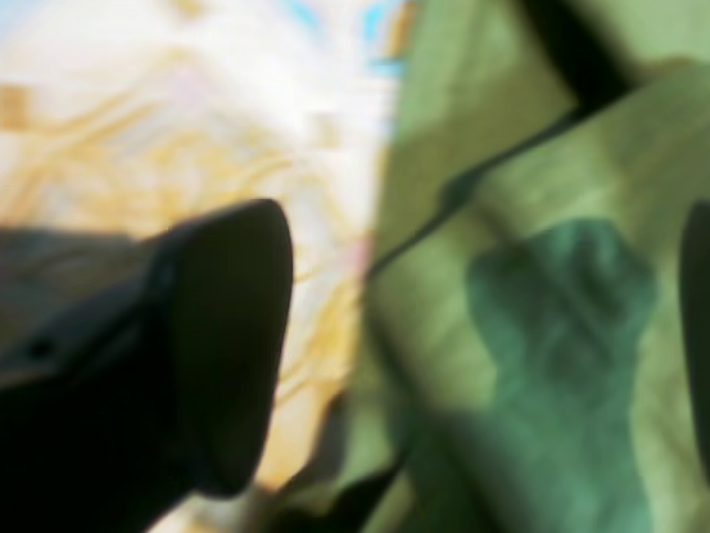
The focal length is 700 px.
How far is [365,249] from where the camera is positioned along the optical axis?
0.512 feet

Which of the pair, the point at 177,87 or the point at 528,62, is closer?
the point at 177,87

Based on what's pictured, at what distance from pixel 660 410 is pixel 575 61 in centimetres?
9.7

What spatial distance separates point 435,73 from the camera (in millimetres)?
168

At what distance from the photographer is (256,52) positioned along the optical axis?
0.489ft

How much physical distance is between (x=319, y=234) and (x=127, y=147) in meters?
0.039

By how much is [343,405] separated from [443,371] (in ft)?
0.077

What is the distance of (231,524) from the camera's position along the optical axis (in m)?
0.141

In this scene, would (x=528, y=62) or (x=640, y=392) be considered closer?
(x=640, y=392)

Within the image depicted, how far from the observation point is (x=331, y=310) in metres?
0.153

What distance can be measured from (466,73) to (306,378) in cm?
8.2

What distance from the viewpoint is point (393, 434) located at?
0.150m

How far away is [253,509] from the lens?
143mm

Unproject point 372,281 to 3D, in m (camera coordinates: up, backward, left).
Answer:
(-0.003, -0.154, -0.005)

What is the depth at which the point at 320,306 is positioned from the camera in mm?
152

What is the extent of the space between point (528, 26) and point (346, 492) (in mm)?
122

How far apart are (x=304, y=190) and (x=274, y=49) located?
2.9 cm

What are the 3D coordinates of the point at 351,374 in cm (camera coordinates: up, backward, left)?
(-2.3, -15.2, 0.0)

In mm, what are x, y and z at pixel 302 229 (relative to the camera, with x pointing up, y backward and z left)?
(8, -151, 10)

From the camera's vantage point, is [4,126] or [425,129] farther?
[425,129]

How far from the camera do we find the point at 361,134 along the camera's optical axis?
6.21 inches
